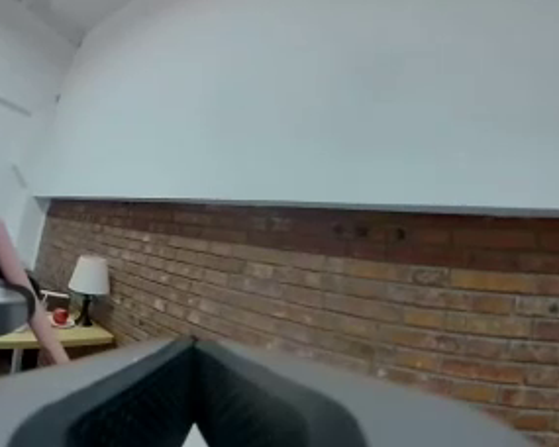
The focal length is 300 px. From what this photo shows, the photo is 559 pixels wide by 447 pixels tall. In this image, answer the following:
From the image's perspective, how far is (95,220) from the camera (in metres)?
1.558

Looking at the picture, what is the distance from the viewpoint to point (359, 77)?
860mm

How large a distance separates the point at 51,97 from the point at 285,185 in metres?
2.382

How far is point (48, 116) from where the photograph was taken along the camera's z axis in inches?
75.03

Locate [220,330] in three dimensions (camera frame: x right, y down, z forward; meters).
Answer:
(-0.206, 0.397, 1.054)

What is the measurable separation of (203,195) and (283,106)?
1.379ft

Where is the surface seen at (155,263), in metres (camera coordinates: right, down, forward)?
(-0.554, 0.192, 1.265)

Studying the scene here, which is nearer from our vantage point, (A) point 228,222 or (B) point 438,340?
(B) point 438,340

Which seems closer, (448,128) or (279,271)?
(448,128)

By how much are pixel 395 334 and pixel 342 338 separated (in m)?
0.152

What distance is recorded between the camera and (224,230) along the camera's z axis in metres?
1.138

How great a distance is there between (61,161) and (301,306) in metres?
1.849

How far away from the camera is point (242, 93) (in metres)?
1.046

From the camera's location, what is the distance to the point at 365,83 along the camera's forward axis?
85.0 cm

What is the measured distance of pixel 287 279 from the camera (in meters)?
0.992

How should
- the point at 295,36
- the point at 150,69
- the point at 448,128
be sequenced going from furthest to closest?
1. the point at 150,69
2. the point at 295,36
3. the point at 448,128

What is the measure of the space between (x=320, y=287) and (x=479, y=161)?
56.3 cm

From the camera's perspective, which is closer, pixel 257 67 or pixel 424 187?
pixel 424 187

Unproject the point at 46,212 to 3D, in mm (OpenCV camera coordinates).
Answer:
(-1875, -56, 1934)

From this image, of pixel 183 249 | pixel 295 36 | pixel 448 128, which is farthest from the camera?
pixel 183 249

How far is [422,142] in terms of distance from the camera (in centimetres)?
75.7

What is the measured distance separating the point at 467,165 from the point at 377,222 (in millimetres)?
302

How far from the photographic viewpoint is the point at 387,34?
0.845m
